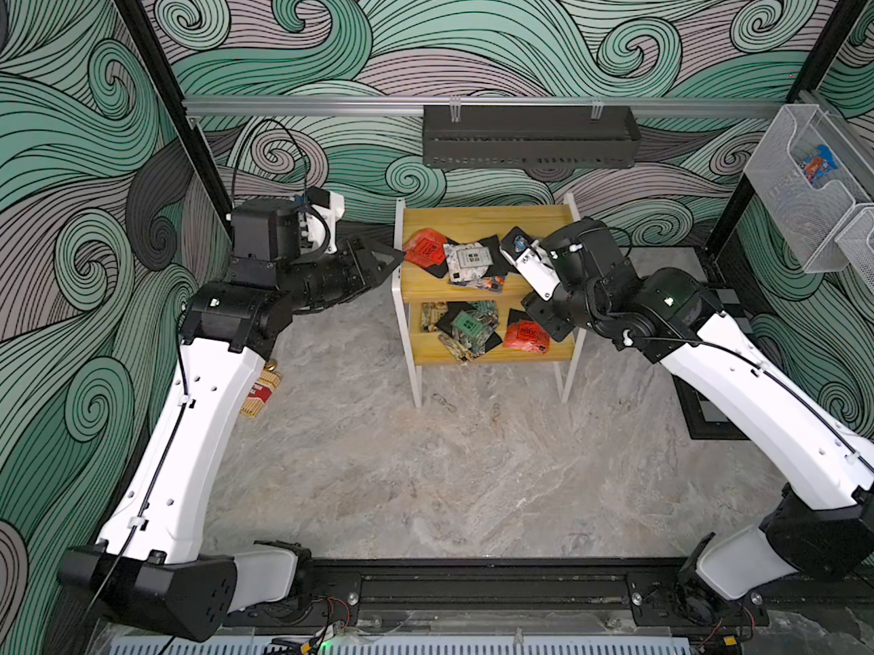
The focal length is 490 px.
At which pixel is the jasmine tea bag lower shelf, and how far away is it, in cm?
(468, 330), 86.5 cm
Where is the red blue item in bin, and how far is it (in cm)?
(815, 167), 85.4 cm
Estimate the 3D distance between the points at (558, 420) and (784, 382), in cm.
54.3
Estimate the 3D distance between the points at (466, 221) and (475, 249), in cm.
7.2
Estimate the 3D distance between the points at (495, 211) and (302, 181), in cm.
54.2
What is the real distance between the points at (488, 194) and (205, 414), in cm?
86.6
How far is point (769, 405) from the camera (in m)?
0.425
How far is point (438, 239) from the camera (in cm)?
78.5
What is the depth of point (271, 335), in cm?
48.4
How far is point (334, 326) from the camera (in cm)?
109.5
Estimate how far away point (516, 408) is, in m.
0.959
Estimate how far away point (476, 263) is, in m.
0.739
